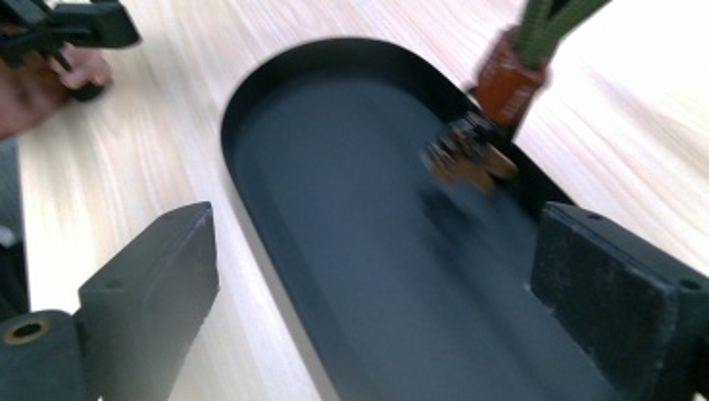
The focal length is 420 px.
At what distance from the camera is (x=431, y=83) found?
287mm

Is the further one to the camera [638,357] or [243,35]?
[243,35]

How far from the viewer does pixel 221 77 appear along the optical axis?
1.071ft

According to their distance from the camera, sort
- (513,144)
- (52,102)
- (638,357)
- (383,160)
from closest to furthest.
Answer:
1. (638,357)
2. (513,144)
3. (383,160)
4. (52,102)

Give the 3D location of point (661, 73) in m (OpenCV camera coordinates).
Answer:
(0.228, -0.094, 0.318)

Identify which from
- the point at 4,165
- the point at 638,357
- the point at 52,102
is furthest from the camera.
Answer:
the point at 4,165

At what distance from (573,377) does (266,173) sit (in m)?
0.207

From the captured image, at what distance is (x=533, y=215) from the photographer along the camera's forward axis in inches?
9.89

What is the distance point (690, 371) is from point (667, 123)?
0.293 meters

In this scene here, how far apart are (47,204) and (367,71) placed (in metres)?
0.242

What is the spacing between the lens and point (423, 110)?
0.301 metres

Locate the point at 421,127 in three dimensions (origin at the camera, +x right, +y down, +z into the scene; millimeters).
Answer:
(46, -51, 293)

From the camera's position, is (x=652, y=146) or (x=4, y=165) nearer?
(x=652, y=146)

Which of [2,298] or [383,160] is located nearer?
[383,160]

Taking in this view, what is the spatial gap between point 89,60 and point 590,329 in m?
0.339

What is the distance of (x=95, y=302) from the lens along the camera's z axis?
62 millimetres

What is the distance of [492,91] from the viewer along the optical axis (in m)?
0.203

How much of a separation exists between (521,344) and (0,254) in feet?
1.338

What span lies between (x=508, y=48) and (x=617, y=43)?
210 mm

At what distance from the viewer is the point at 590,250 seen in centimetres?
7.7

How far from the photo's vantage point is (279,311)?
227 mm

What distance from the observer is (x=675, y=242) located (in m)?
0.245

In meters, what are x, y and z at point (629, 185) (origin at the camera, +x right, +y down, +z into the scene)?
(0.171, -0.010, 0.267)
